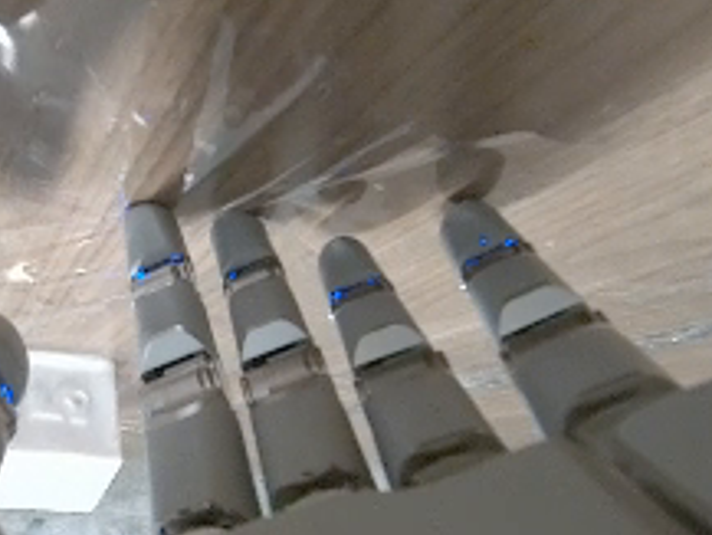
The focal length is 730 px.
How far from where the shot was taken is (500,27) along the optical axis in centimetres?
13.0

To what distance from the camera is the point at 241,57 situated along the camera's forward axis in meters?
0.126

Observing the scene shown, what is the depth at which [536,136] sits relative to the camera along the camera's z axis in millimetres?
161

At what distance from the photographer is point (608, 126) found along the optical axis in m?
0.161

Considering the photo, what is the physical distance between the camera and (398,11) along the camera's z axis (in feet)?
0.402

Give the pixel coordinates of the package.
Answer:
[57,438]

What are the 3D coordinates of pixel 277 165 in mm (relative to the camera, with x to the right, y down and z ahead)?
(-17, -19, 156)

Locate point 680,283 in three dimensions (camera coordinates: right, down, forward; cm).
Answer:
(8.0, 0.5, 24.2)

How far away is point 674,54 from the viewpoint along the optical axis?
0.142m

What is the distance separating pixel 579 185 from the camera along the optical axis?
181 millimetres

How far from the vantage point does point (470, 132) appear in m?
0.156
